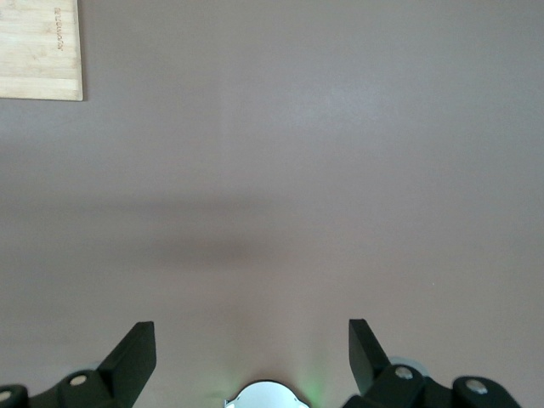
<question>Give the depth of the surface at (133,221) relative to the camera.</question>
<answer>From where the picture was taken, the surface at (133,221) is about 65.7 cm away.</answer>
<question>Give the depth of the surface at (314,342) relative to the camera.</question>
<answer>From where the picture was taken, the surface at (314,342) is about 69.2 cm away.</answer>
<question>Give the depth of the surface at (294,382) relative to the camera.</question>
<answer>From where the picture was taken, the surface at (294,382) is about 71.1 cm away.</answer>
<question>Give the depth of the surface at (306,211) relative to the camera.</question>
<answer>From where the picture was taken, the surface at (306,211) is about 64.4 cm away.</answer>
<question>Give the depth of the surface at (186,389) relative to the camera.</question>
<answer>From where the picture was taken, the surface at (186,389) is about 72.0 cm away.</answer>
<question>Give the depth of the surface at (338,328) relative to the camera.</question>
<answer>From where the picture was taken, the surface at (338,328) is about 68.6 cm away.</answer>
